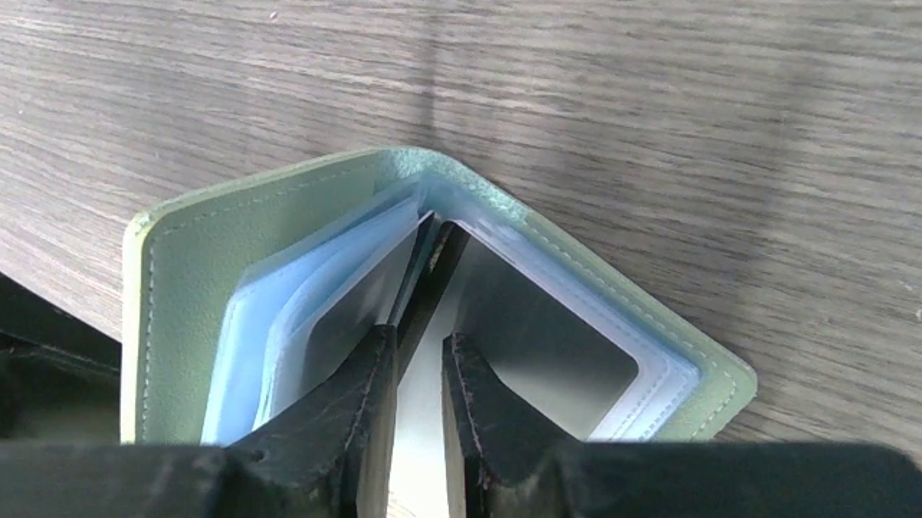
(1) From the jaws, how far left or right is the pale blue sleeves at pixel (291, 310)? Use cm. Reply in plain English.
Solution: 2.4 centimetres left or so.
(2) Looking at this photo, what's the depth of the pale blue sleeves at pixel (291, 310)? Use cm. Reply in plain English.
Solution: It's roughly 12.0 centimetres from the lens.
